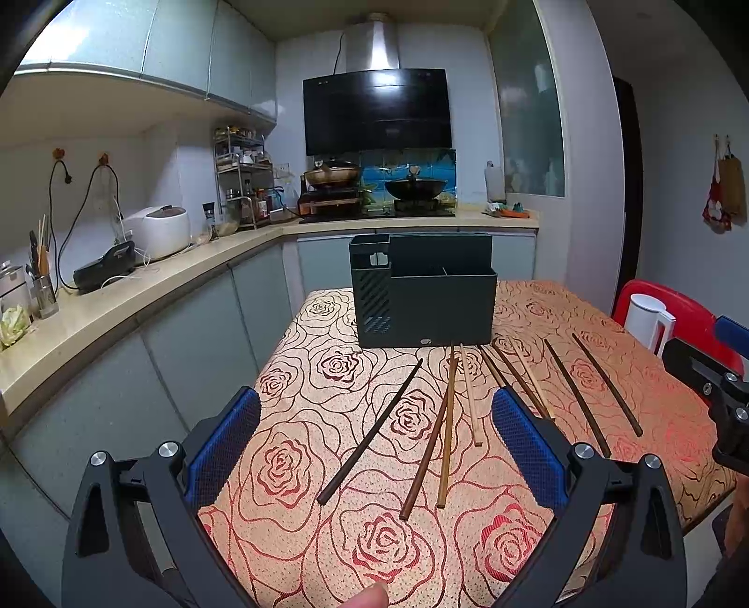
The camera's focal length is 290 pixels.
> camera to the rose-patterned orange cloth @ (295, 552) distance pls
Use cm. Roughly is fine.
16
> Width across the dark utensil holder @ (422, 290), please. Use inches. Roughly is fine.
8
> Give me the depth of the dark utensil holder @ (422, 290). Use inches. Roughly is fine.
16
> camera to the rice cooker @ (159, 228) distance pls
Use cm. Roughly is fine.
82
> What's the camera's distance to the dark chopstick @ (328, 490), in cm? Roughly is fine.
21
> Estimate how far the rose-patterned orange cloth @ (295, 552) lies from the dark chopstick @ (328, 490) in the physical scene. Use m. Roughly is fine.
0.07
